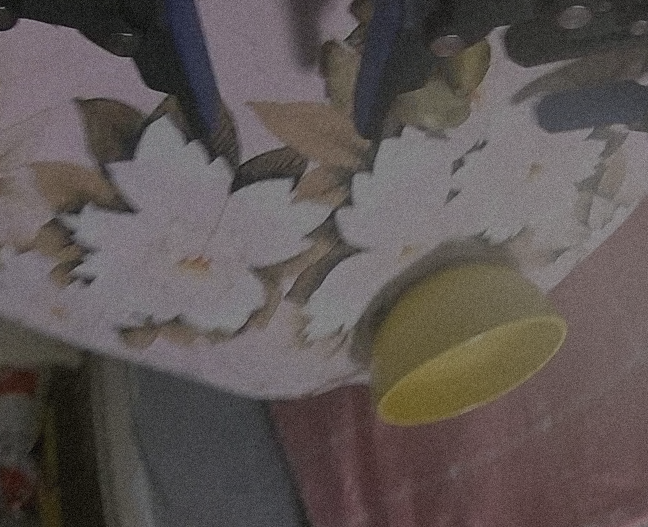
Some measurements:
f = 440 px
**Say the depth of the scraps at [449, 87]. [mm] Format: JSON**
{"answer_mm": 150}

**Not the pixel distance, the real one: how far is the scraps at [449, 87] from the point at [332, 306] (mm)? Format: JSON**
{"answer_mm": 137}

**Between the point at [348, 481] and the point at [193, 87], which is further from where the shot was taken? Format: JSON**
{"answer": "point at [348, 481]"}

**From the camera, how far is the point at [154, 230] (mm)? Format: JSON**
{"answer_mm": 160}

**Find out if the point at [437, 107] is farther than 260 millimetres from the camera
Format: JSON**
{"answer": false}

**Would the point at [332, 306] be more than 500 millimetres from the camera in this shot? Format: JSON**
{"answer": false}

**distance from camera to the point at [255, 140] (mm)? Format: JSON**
{"answer_mm": 157}

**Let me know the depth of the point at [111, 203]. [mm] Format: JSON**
{"answer_mm": 144}

